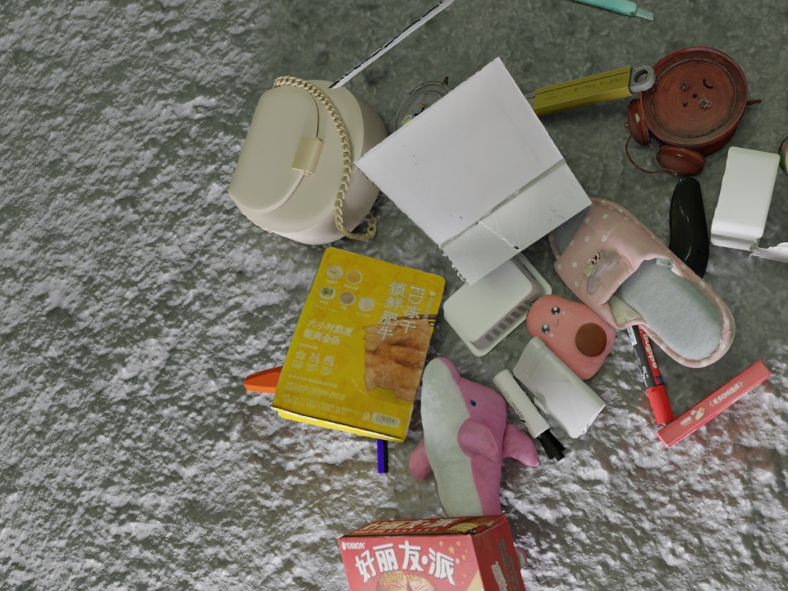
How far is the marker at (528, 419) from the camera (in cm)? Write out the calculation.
Edge pixels: (498, 373), (561, 459)
True span across the line of sight ≈ 12.8 cm
Apparent span = √((561 − 498)² + (459 − 373)²) = 107 px
Focal length ≈ 750 px
Distance from the camera = focal length × true span / apparent span = 750 × 12.8 / 107 = 89.7 cm
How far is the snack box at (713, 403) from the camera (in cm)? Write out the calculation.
Edge pixels: (661, 442), (766, 367)
True span across the line of sight ≈ 14.0 cm
Apparent span = √((766 − 661)² + (442 − 367)²) = 129 px
Distance from the camera = focal length × true span / apparent span = 750 × 14.0 / 129 = 81.4 cm
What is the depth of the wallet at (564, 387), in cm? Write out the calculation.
Edge pixels: (521, 354), (592, 423)
True span across the line of sight ≈ 11.5 cm
Apparent span = √((592 − 521)² + (423 − 354)²) = 99 px
Distance from the camera = focal length × true span / apparent span = 750 × 11.5 / 99 = 87.1 cm
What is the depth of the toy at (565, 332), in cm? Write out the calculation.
Edge pixels: (534, 302), (605, 360)
True span across the line of sight ≈ 10.9 cm
Apparent span = √((605 − 534)² + (360 − 302)²) = 92 px
Distance from the camera = focal length × true span / apparent span = 750 × 10.9 / 92 = 88.9 cm
